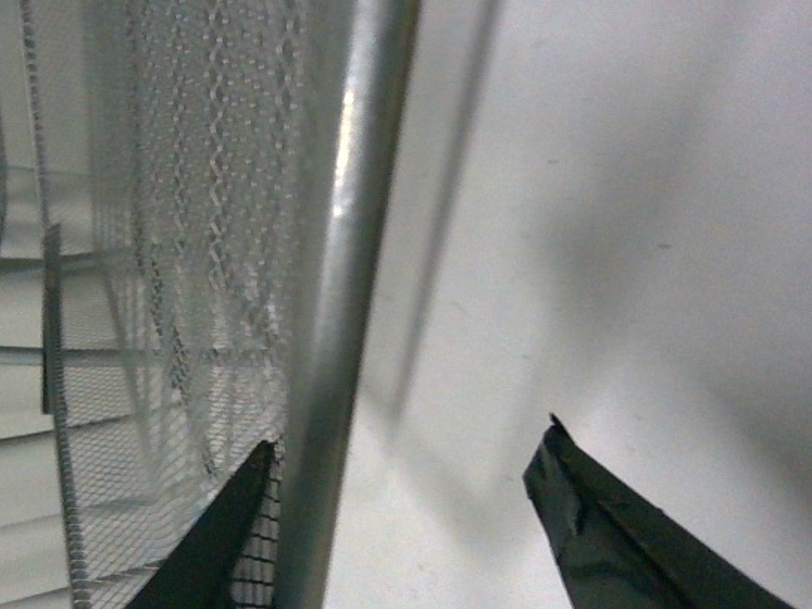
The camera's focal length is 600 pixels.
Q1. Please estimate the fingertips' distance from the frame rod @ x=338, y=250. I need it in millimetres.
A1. 42

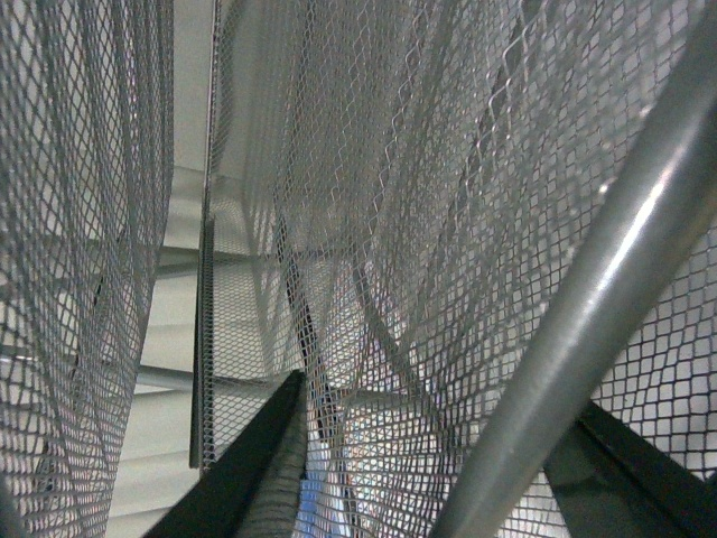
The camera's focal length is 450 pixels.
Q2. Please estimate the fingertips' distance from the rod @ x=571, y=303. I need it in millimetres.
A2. 42

